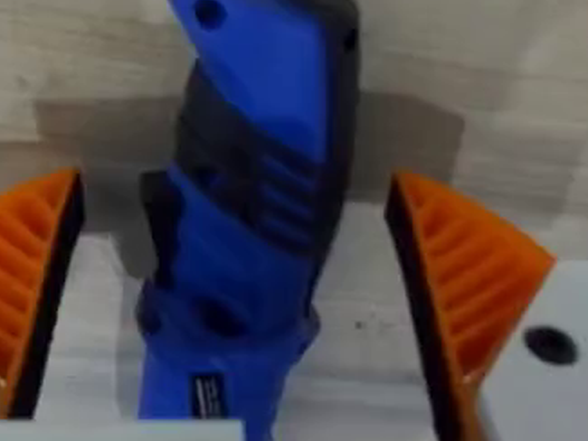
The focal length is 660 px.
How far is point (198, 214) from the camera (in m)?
0.18
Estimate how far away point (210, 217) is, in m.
0.18
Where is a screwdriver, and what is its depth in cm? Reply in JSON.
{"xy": [246, 199], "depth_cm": 17.3}
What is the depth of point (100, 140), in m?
0.20
